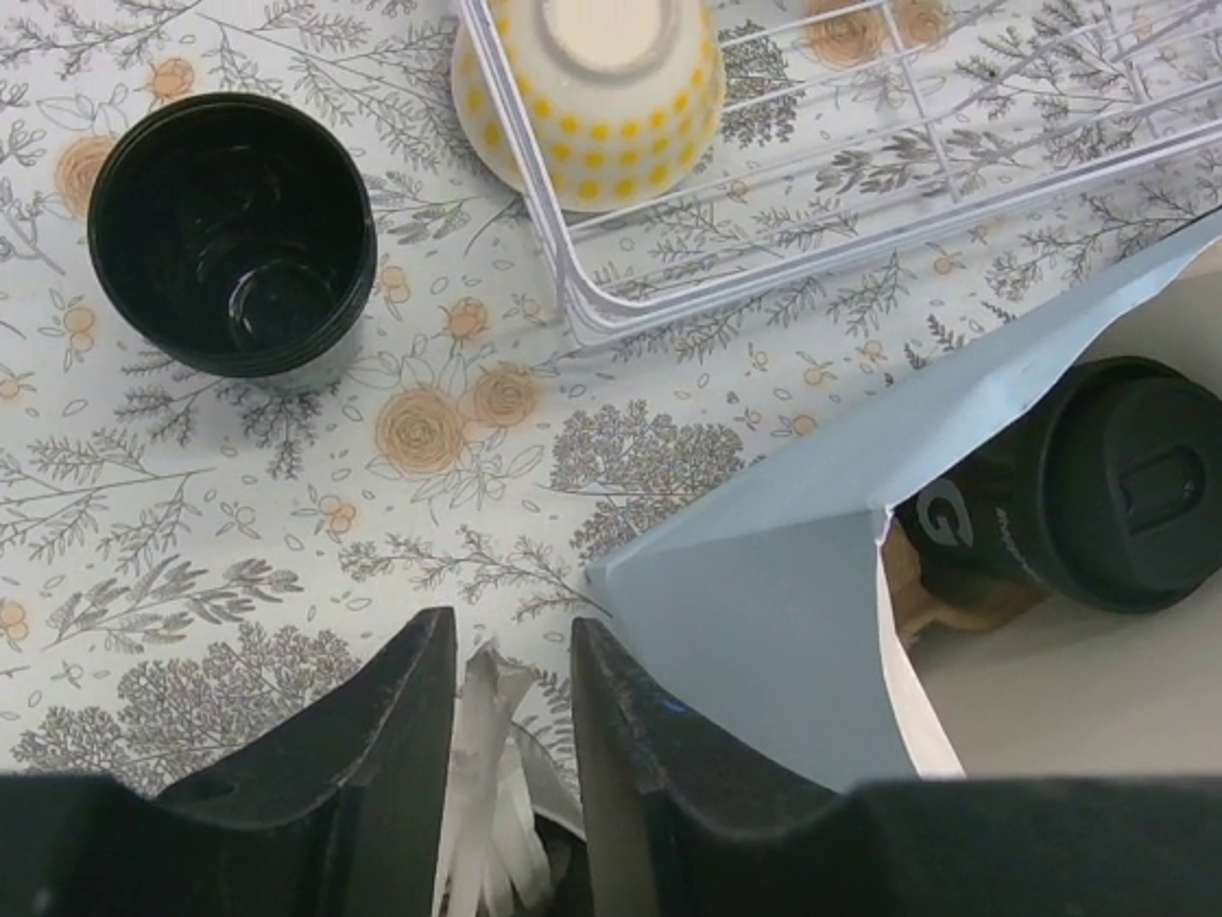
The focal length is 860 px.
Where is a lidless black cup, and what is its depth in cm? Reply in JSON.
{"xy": [232, 223], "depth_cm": 32.7}
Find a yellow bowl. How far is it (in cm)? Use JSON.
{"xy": [618, 81], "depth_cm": 33.2}
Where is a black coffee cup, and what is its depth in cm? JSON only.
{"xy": [1098, 501], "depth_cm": 26.9}
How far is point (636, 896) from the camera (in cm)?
7.1
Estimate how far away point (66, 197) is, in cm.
37.8
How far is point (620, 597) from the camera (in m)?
0.333
